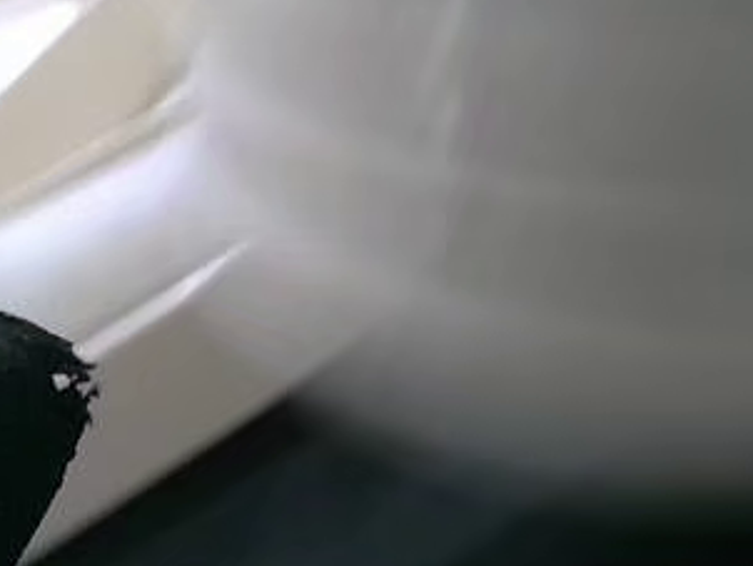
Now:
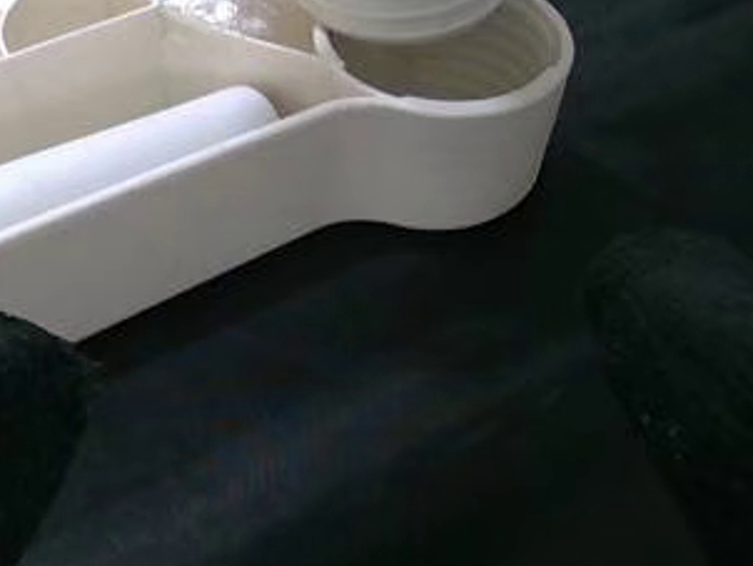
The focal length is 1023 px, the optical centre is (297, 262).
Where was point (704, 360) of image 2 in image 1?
on the gripper
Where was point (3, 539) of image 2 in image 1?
on the gripper
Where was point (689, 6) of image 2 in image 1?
out of view
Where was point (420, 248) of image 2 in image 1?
out of view
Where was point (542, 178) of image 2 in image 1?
out of view
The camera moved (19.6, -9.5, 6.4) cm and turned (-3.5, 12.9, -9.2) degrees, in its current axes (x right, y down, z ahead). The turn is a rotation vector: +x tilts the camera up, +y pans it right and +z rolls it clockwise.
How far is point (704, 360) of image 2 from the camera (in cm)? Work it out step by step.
Match in image 1: it moves with the camera, so can't triangulate
Depth by eye ≈ 8.2 cm
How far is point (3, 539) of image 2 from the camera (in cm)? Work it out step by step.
Match in image 1: it moves with the camera, so can't triangulate
Depth by eye ≈ 8.4 cm
